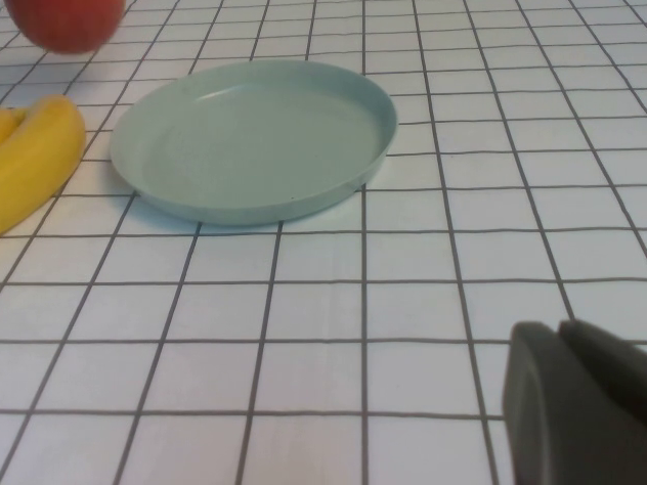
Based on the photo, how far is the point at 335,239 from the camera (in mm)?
344

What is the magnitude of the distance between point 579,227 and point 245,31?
1.206 feet

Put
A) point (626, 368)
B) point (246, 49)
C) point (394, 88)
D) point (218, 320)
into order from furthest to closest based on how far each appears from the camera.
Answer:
point (246, 49) > point (394, 88) > point (218, 320) > point (626, 368)

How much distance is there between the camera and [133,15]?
62.0cm

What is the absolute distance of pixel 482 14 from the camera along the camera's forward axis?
0.58m

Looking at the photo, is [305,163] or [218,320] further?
[305,163]

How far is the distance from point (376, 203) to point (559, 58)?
0.784 feet

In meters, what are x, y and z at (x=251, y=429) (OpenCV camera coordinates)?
(-0.030, 0.077, 0.255)

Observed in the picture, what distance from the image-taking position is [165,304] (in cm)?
31.3

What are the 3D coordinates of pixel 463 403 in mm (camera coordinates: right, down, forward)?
(58, 67, 259)

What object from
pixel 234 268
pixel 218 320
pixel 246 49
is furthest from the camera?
pixel 246 49

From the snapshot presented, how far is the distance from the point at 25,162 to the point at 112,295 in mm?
107

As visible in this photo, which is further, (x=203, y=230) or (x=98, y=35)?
(x=98, y=35)

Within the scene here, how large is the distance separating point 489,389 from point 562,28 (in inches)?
15.73

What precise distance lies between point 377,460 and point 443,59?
36.5 cm

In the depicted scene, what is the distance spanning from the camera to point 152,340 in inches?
11.60

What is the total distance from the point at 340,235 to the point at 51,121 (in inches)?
7.88

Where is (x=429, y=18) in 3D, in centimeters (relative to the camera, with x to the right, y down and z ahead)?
(9.7, -20.5, 57.8)

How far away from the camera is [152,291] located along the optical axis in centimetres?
32.0

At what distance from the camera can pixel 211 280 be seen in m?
0.32

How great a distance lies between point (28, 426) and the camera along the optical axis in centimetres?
26.1

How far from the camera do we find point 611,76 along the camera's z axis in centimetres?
47.5

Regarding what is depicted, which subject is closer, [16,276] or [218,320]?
[218,320]
